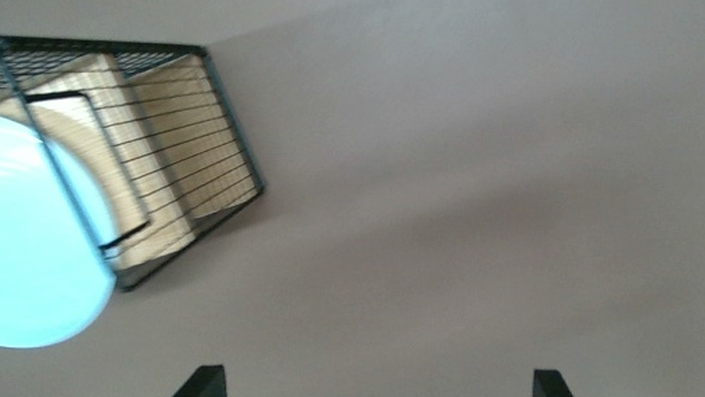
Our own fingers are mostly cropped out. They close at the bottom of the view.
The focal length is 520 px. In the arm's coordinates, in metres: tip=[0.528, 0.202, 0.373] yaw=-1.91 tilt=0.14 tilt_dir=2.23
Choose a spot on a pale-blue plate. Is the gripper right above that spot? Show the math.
Pale-blue plate: at (27, 259)
Spot straight below the gripper: (433, 166)
Error right in the picture ~ -0.304 m
Error up in the picture ~ -0.041 m
Picture right, in the arm's axes = (cos(yaw), sin(yaw)) = (cos(-1.91), sin(-1.91)) = (-0.333, -0.943)
Picture up, in the arm's axes = (-sin(yaw), cos(yaw)) = (0.943, -0.333)
Move = error right * picture right + error up * picture up = -0.304 * (-0.333, -0.943) + (-0.041) * (0.943, -0.333) = (0.063, 0.300) m
Target = tip + move = (0.528, 0.202) + (0.063, 0.300) = (0.591, 0.502) m
Distance to move = sqrt(0.063**2 + 0.300**2) = 0.307 m
Lined up (within 0.02 m)? 0.307 >= 0.02, so no
